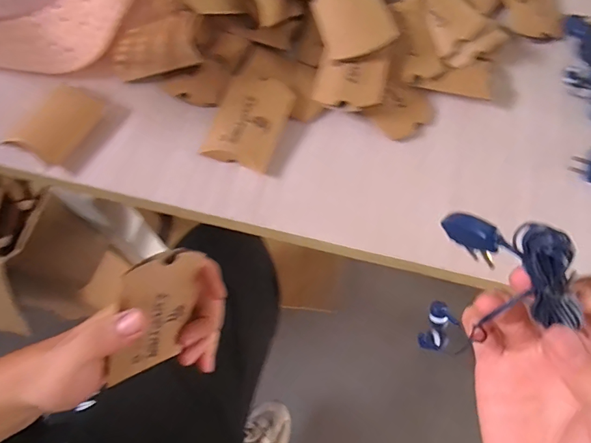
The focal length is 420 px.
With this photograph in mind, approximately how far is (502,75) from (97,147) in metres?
0.378

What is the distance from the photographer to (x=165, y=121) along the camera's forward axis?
37.7 centimetres

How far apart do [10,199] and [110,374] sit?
0.617 meters

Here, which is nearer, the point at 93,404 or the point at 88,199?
the point at 93,404

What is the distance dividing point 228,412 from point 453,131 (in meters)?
0.386

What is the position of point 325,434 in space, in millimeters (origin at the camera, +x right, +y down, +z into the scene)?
(67, 481, 952)

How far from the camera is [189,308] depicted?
0.283 m

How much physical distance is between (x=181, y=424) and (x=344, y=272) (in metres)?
0.361

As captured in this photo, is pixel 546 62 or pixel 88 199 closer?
pixel 546 62

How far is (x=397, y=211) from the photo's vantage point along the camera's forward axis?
36.2cm

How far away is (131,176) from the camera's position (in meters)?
0.361

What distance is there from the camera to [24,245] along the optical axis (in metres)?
0.631

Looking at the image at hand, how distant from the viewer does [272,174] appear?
361mm

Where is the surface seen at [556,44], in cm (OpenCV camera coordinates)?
(25.6, -17.3, 41.4)

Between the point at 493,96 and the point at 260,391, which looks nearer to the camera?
the point at 493,96

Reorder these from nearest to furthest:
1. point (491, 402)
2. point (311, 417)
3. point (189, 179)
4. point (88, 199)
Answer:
point (491, 402), point (189, 179), point (88, 199), point (311, 417)

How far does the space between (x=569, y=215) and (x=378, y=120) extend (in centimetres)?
18.0

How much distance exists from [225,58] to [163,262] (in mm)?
225

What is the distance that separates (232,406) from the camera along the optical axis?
49.1 centimetres

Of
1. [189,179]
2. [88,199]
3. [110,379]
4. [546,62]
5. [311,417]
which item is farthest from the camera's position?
[311,417]

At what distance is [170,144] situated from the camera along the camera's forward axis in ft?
1.212

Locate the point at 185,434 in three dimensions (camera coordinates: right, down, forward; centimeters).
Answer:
(-12.0, 23.1, 45.8)

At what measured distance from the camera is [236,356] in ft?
1.678
